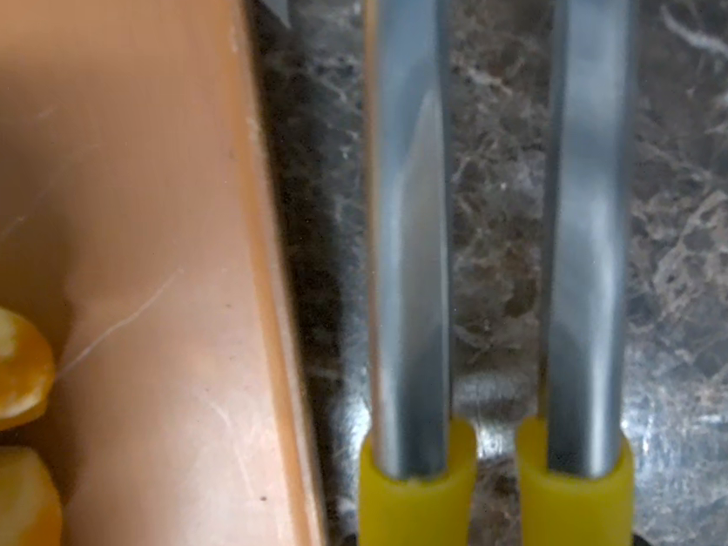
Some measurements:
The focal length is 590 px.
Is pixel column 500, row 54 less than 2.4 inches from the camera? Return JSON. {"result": false}
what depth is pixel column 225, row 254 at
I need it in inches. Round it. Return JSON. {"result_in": 5}
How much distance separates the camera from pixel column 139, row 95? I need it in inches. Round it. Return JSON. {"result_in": 4}
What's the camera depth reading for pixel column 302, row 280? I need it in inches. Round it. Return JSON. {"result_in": 5}
